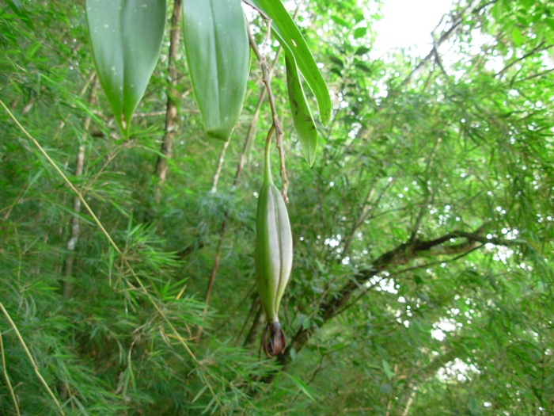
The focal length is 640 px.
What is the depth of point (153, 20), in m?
0.21
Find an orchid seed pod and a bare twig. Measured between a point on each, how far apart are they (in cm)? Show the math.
Orchid seed pod: pixel (271, 257), depth ≈ 24.8 cm
Bare twig: pixel (273, 111), depth ≈ 24.3 cm
Offset across the image ≈ 5.6 cm
Depth offset = 24.8 − 24.3 = 0.5 cm
Total distance = √(offset across the image² + depth offset²) = √(5.6² + 0.5²) = 5.6 cm
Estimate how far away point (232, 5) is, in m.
0.22
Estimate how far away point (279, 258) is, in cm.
25.0
